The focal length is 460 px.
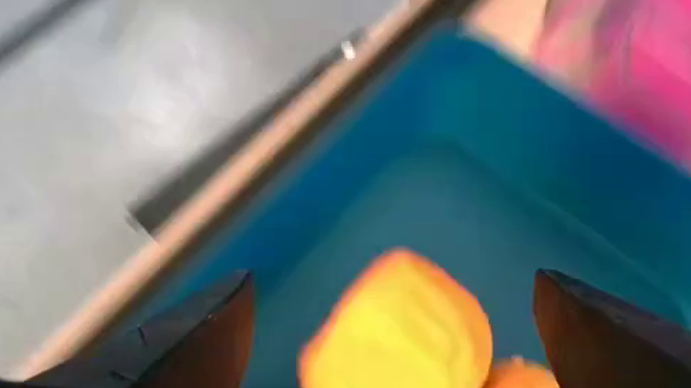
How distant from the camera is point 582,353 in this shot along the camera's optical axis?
0.08 meters

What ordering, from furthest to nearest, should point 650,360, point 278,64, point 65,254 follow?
point 278,64 > point 65,254 > point 650,360

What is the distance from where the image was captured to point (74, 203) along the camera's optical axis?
115.9 centimetres

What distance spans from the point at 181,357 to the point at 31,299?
4.077 ft

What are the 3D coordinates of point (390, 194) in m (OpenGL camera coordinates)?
(0.023, -0.001, -0.242)

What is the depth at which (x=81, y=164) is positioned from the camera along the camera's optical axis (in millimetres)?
1202

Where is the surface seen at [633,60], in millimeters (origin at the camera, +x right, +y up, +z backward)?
(124, 58, -198)

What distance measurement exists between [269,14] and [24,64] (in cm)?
72.0

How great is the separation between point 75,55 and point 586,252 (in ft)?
4.91

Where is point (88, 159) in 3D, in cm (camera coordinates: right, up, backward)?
(-68.0, 9.1, -120.8)

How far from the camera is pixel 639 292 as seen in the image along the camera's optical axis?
0.729ft

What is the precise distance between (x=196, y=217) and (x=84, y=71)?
1.33 meters

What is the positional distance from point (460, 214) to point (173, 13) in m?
1.42

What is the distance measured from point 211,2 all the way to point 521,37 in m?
1.35

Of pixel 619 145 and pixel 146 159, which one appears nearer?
pixel 619 145

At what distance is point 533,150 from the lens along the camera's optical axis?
22.9cm

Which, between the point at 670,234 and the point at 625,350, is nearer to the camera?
the point at 625,350

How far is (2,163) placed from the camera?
1199 millimetres

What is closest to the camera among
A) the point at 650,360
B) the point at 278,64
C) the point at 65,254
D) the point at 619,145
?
the point at 650,360

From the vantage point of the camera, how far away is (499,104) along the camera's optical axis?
22.2 centimetres

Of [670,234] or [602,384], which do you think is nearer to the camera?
[602,384]

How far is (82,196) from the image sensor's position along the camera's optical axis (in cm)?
116.7

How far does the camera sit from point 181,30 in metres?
1.38
